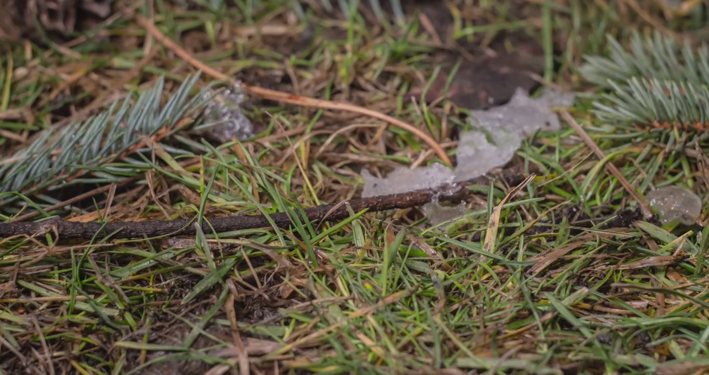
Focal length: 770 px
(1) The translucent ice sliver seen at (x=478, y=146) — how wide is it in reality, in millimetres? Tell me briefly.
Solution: My estimate is 21 millimeters.
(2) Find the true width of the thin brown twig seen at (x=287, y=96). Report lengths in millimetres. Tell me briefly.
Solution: Somewhere near 3 millimeters.
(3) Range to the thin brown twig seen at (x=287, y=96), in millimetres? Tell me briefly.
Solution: I'd say 283 millimeters.
